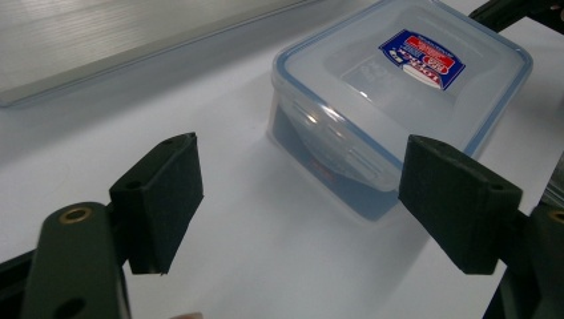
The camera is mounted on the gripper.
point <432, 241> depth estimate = 20 cm
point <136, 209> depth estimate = 7 cm
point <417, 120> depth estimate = 16 cm
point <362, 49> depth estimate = 18 cm
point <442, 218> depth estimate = 9 cm
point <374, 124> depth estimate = 15 cm
